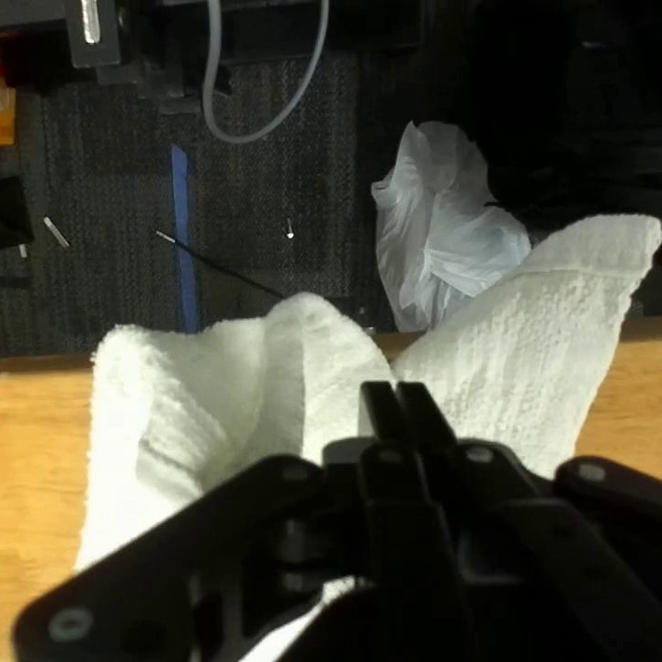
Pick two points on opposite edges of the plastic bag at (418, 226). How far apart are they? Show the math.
True size ≈ 19.4 cm
Endpoints: (376, 252), (487, 186)
Apparent size = √((487 - 376)² + (252 - 186)²) = 129 px
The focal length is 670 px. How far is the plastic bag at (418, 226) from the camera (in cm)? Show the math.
Depth = focal length × true size / apparent size = 670 × 19.4 / 129 = 100.8 cm
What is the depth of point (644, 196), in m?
0.741
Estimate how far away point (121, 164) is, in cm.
117.3
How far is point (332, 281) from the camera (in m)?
1.191
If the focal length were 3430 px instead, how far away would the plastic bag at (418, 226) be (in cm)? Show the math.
Depth = focal length × true size / apparent size = 3430 × 19.4 / 129 = 515.8 cm
